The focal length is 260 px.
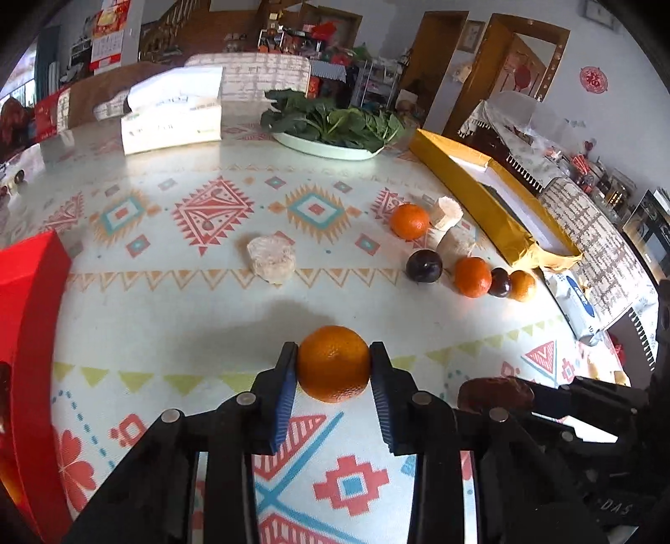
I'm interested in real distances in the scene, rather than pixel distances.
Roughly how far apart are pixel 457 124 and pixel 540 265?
2620 mm

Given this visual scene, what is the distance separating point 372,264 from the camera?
0.194 meters

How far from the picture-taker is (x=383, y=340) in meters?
0.154

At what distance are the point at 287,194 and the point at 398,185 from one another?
0.149 m

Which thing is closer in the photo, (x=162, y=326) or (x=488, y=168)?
(x=162, y=326)

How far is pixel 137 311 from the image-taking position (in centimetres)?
12.2

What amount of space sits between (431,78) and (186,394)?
12.258 ft

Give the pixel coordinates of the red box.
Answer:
(29, 301)

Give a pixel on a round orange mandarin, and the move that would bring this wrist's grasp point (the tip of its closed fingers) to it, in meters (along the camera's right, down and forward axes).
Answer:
(333, 364), offset (0.000, 0.000, -0.026)

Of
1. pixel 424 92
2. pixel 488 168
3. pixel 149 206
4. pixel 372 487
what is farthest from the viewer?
pixel 424 92

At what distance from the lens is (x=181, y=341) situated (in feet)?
0.399

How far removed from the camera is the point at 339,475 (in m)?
0.098

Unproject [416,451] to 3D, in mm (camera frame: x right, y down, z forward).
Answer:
(24, 50, 62)

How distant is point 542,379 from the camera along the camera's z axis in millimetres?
160

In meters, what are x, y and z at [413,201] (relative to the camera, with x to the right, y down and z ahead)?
(0.093, -0.094, 0.280)

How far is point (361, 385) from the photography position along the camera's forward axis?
10.8cm

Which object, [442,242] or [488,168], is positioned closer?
[442,242]

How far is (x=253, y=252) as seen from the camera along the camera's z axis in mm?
151

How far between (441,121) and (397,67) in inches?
53.85
